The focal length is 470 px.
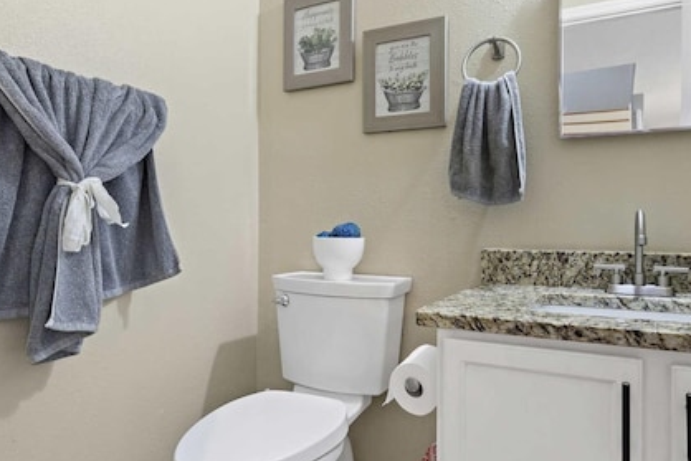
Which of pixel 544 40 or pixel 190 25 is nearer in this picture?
pixel 544 40

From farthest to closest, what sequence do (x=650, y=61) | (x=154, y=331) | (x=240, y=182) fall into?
(x=240, y=182) > (x=154, y=331) > (x=650, y=61)

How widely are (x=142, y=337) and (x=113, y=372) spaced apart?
122mm

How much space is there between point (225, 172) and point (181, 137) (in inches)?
8.3

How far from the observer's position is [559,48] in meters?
1.31

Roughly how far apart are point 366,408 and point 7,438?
3.15ft

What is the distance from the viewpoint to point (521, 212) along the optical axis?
4.53 ft

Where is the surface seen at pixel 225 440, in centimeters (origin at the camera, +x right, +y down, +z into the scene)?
(-28, 51, 114)

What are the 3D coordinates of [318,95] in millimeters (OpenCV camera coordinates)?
(-94, -497, 1734)

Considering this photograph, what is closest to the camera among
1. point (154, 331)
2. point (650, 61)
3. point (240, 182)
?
point (650, 61)

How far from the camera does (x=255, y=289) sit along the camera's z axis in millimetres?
1850

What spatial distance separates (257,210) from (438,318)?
1.11 m

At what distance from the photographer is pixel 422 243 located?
1527mm

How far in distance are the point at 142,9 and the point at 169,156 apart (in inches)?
17.1

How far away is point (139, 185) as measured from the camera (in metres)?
1.37

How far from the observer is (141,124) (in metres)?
1.33

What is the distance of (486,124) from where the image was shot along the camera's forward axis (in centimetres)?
133

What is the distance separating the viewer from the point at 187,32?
1.58 m

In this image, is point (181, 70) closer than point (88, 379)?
No

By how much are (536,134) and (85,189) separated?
1216 millimetres

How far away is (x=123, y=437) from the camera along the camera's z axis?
1377 mm

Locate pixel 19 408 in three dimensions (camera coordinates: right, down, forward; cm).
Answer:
(-77, 42, 116)

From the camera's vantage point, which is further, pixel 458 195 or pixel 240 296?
pixel 240 296
